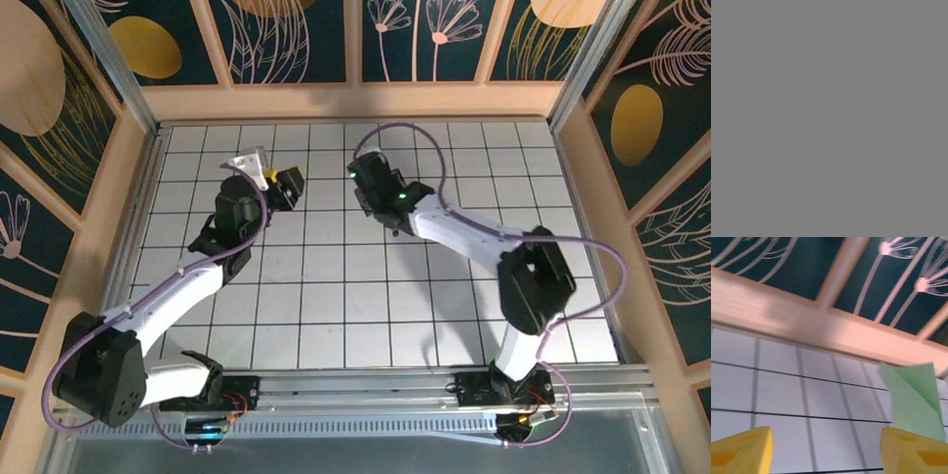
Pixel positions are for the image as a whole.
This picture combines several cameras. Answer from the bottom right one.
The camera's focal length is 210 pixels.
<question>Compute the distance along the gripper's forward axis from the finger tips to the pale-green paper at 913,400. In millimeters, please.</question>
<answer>Still 137 mm.</answer>
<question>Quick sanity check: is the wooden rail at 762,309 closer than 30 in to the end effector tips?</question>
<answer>Yes.</answer>
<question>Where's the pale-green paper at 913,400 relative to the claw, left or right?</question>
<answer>It's right for the pale-green paper at 913,400.</answer>
